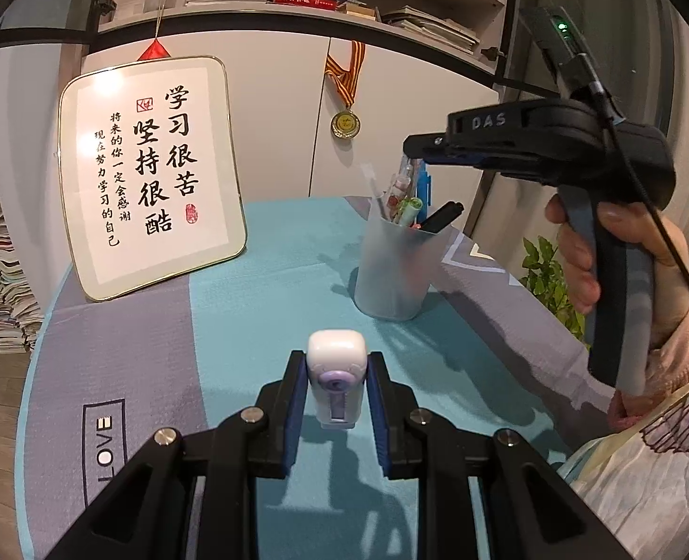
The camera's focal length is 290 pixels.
Relative to the camera, the spot at (x=328, y=125) sits at a depth of 565 millimetres.
Checking the spot at (x=374, y=71) against the spot at (x=337, y=346), the one with less depth is the spot at (x=337, y=346).
The spot at (x=338, y=296) appears at a camera distance of 281 millimetres.
The camera sees the spot at (x=143, y=114) at a depth of 202 millimetres.
The range from the camera to the spot at (x=198, y=241) is 269 millimetres.
The estimated depth of the spot at (x=354, y=460) from the camera is 156 millimetres.
The estimated distance from the spot at (x=143, y=114) to the spot at (x=374, y=71) is 500 millimetres.
